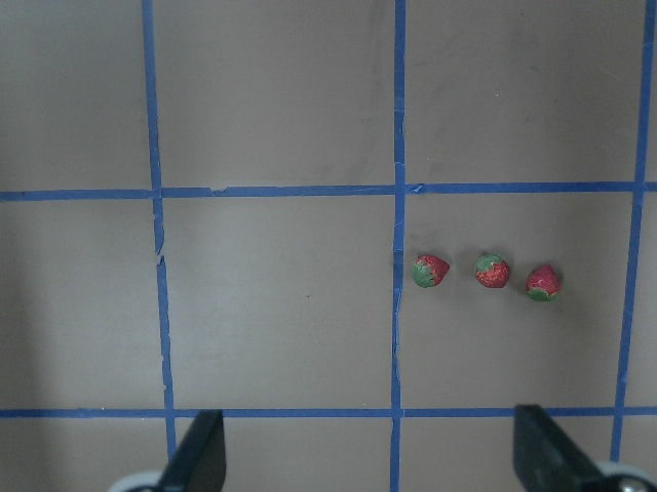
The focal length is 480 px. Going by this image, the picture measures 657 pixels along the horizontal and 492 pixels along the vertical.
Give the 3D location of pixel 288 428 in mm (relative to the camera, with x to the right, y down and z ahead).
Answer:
(-44, 197, 515)

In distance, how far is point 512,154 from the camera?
46.5 centimetres

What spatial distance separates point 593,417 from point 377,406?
231mm

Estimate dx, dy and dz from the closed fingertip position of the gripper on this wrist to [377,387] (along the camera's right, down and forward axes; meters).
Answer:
(0.038, 0.092, 0.345)

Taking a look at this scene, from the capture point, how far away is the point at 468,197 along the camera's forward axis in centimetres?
47.3

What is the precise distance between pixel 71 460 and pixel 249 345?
244 millimetres

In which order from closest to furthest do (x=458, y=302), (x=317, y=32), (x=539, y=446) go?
(x=539, y=446) → (x=317, y=32) → (x=458, y=302)

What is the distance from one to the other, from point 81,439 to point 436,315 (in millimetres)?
409

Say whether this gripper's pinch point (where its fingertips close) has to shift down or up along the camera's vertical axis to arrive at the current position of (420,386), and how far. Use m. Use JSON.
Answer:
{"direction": "down", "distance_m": 0.090}

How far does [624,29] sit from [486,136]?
0.159m

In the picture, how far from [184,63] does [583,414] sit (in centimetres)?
54.4

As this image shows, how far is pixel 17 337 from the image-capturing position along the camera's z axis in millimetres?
505

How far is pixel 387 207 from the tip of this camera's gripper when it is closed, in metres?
0.333

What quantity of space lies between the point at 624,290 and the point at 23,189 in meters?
0.618

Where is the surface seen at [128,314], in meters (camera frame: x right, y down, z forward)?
(-0.210, 0.070, 0.498)

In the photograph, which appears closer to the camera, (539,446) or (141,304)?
(539,446)

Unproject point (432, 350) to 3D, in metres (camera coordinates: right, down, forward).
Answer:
(0.107, 0.108, 0.498)

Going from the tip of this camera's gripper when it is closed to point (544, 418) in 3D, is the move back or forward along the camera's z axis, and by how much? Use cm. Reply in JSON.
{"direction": "back", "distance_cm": 2.8}

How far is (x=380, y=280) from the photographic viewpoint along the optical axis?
0.487 metres

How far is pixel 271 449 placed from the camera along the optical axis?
20.46 inches

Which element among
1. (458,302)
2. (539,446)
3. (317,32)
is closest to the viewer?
(539,446)

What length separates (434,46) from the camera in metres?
0.451

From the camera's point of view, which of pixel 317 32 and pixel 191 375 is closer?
pixel 317 32

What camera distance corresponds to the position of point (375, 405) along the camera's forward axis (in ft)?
1.670

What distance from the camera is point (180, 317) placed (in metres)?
0.498

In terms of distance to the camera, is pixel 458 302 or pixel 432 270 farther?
pixel 458 302

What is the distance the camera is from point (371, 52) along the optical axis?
0.453m
